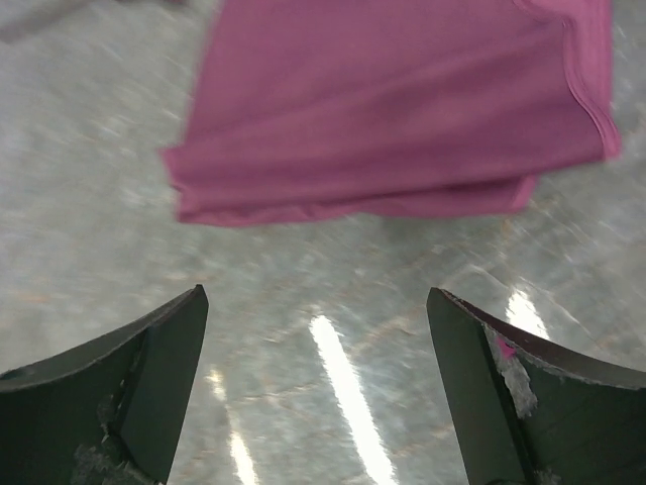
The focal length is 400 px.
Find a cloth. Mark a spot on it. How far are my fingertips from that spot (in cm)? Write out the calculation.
Where the fingertips would meet: at (316, 298), depth ≈ 14.9 cm
Cloth: at (418, 108), depth ≈ 22.8 cm
Ahead = object depth - fingertip depth = 22.8 - 14.9 = 7.9 cm
Right of the fingertips ≈ 5.8 cm
Down from the fingertips ≈ -9.9 cm
Distance = √(ahead² + right² + down²) = √(7.9² + 5.8² + (-9.9)²) = 13.9 cm
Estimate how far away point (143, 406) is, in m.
0.097
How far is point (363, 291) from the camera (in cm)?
26.3
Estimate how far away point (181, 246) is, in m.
0.316
